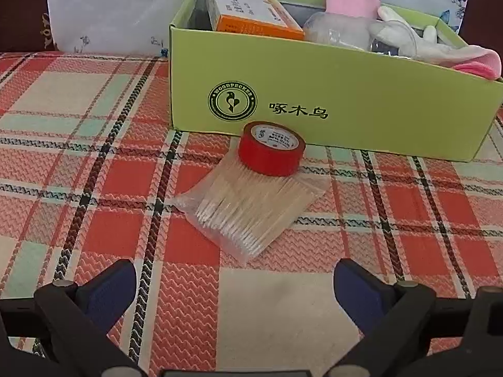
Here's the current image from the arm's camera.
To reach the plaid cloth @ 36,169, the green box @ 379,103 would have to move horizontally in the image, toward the left.
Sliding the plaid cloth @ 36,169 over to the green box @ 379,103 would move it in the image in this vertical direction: up.
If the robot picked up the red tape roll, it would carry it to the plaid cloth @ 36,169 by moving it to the left in the frame.
